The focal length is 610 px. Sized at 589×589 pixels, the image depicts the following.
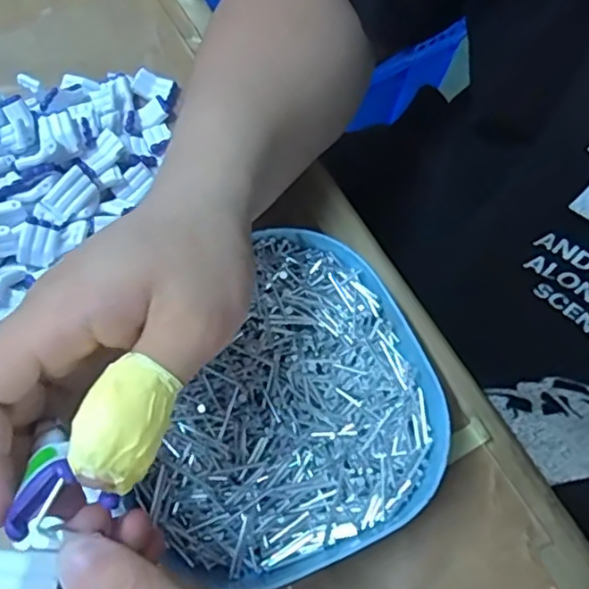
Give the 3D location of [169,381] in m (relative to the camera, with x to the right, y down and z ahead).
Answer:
(-0.041, 0.026, 0.195)

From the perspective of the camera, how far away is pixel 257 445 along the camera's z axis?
28.0 cm

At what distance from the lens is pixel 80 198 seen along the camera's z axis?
293mm

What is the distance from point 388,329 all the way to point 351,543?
9.3 cm

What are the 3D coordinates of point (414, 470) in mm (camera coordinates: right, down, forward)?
(48, 72, 279)

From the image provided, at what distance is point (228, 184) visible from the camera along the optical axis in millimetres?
234

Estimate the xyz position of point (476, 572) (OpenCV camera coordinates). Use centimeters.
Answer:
(7.4, 11.5, 28.8)

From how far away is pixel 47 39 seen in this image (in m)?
0.378

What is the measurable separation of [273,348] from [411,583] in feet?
0.369

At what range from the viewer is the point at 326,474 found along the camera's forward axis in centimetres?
28.1

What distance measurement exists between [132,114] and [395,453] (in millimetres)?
230

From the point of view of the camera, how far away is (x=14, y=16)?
0.385 m

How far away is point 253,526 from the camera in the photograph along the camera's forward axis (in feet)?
0.883

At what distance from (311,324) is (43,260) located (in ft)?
0.435

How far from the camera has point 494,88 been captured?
325mm

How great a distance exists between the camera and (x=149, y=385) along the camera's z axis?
0.190m
